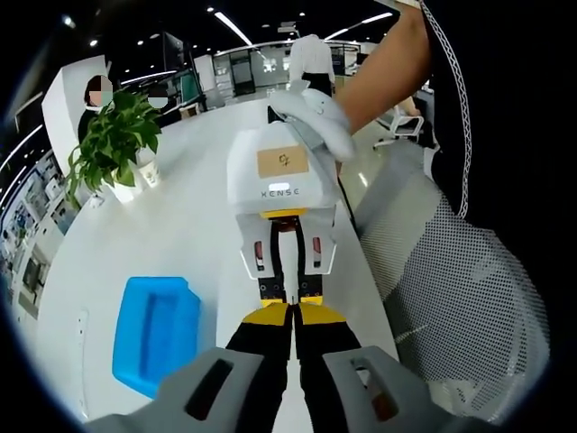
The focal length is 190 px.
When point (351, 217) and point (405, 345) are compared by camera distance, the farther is point (351, 217).
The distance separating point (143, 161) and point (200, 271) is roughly 461 mm.
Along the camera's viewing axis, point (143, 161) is 452 mm out.
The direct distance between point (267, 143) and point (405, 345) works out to 277 mm.
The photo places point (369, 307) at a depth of 209 mm.
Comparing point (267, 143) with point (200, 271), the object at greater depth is point (200, 271).
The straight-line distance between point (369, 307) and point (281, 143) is 216 mm.
